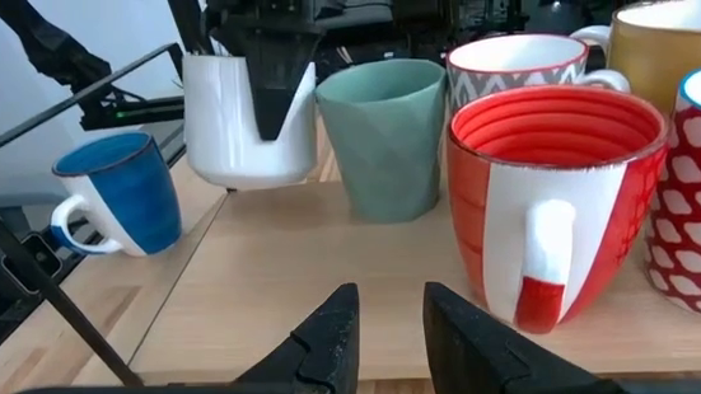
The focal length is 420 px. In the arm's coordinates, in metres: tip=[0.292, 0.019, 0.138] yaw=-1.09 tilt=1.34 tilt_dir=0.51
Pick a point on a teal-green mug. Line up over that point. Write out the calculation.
Teal-green mug: at (383, 134)
Going straight down, the gripper lands: below the picture
Offset right in the picture ≈ 0.005 m
Offset up in the picture ≈ 0.173 m
Picture right, in the arm's axes = (cos(yaw), sin(yaw)) = (cos(-1.09), sin(-1.09)) = (0.462, -0.887)
Picture up, in the arm's axes = (-sin(yaw), cos(yaw)) = (0.887, 0.462)
Move = offset right · picture right + offset up · picture up = 0.005 · (0.462, -0.887) + 0.173 · (0.887, 0.462) = (0.156, 0.075) m
Goal = tip + move = (0.292, 0.019) + (0.156, 0.075) = (0.448, 0.094) m
Distance to move = √(0.156² + 0.075²) = 0.173 m
Lined up already (within 0.02 m)? 0.173 ≥ 0.02, so no
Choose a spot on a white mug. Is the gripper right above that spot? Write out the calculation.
White mug: at (249, 127)
Going straight down, the gripper lands: below the picture
Offset right in the picture ≈ -0.086 m
Offset up in the picture ≈ 0.197 m
Picture right, in the arm's axes = (cos(yaw), sin(yaw)) = (cos(-1.09), sin(-1.09)) = (0.462, -0.887)
Picture up, in the arm's axes = (-sin(yaw), cos(yaw)) = (0.887, 0.462)
Move = offset right · picture right + offset up · picture up = -0.086 · (0.462, -0.887) + 0.197 · (0.887, 0.462) = (0.135, 0.167) m
Goal = tip + move = (0.292, 0.019) + (0.135, 0.167) = (0.427, 0.186) m
Distance to move = √(0.135² + 0.167²) = 0.215 m
Lined up (within 0.02 m)? 0.215 ≥ 0.02, so no
